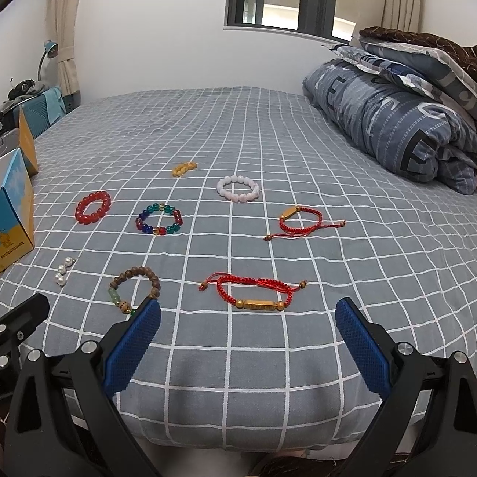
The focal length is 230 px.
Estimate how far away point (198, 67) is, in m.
0.939
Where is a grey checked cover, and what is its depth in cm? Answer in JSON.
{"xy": [428, 260], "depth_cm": 25.7}
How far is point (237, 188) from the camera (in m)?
0.365
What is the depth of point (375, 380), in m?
0.063
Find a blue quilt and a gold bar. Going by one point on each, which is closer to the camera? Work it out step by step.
Blue quilt: at (418, 138), depth ≈ 37.7 cm
Gold bar: at (263, 305), depth ≈ 20.3 cm
Depths: 20.3 < 37.7
Closer to the camera: gold bar
